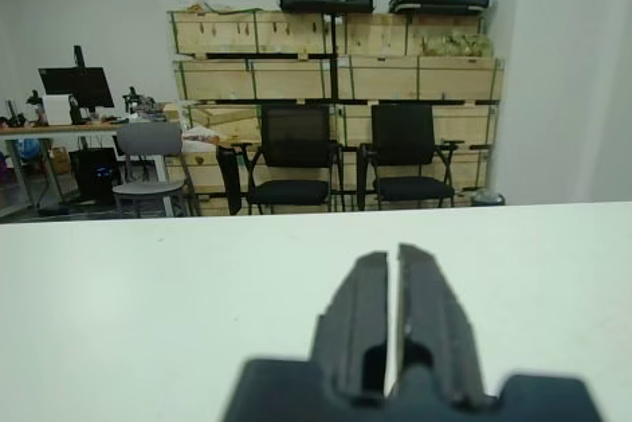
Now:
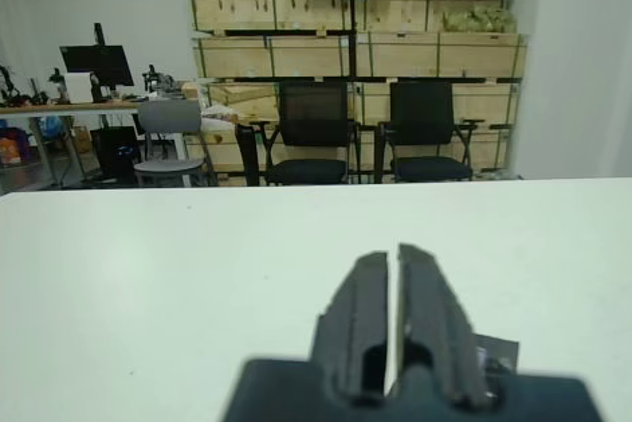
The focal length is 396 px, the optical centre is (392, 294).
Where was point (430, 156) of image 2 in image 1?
[412, 176]
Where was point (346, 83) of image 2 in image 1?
[328, 106]
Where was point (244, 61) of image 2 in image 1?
[226, 83]
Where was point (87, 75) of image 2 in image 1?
[66, 97]
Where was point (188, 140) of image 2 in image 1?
[169, 162]
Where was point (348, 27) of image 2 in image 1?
[329, 51]
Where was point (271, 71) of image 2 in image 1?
[253, 94]
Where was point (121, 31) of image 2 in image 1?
[100, 53]
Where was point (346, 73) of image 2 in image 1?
[328, 95]
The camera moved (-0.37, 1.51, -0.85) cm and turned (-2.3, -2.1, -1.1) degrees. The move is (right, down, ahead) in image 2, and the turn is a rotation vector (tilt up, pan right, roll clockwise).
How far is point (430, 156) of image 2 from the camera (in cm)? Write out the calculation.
In image 1: (412, 176)
Lens distortion: small
Without the rotation = (412, 176) rotated by (2.3, 2.1, 1.1) degrees = (429, 159)
Shift in y = 159 - 156 = 3 px, too small to triangulate
Estimated depth: about 248.4 cm
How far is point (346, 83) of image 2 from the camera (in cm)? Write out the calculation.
In image 1: (328, 106)
Lens distortion: small
Without the rotation = (328, 106) rotated by (2.3, 2.1, 1.1) degrees = (345, 86)
Shift in y = 86 - 83 = 3 px, too small to triangulate
Estimated depth: about 230.4 cm
